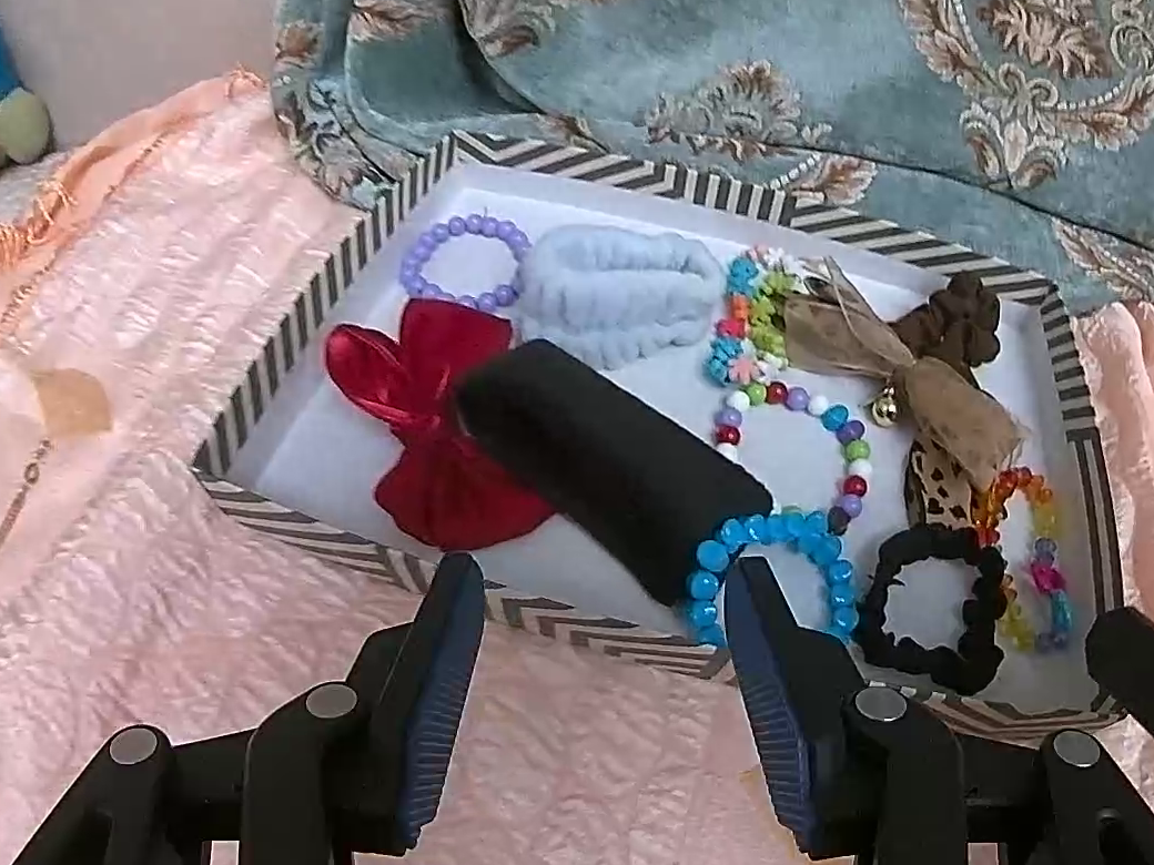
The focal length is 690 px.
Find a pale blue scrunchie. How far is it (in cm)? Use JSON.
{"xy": [619, 283], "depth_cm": 25.3}
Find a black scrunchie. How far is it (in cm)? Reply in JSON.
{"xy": [932, 616], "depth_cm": 21.8}
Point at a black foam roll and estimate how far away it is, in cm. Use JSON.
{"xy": [609, 461], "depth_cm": 21.8}
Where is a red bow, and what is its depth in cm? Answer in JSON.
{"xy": [429, 410], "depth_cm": 23.7}
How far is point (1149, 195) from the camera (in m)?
0.332
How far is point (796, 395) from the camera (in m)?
0.273
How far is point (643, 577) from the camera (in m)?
0.220
